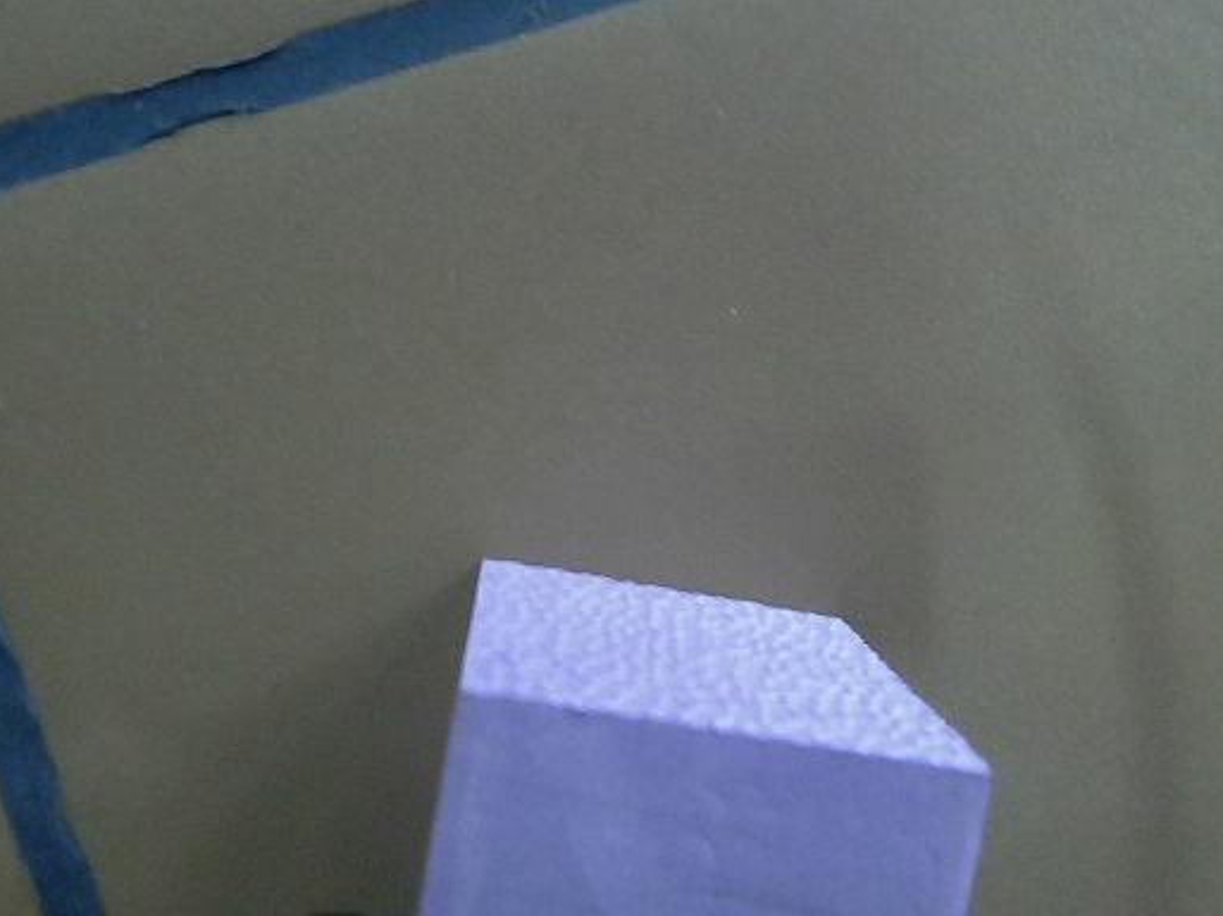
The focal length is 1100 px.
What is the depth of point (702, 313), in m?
0.186
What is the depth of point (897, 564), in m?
0.190
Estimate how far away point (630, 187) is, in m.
0.185
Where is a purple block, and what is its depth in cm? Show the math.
Location: (666, 750)
Opposite edges: (452, 736), (984, 819)
Span in the image = √((984 - 452)² + (819 - 736)²) = 538 px
Actual span ≈ 6.1 cm
Distance = focal length × actual span / span in the image = 1100 × 6.1 / 538 = 12.5 cm
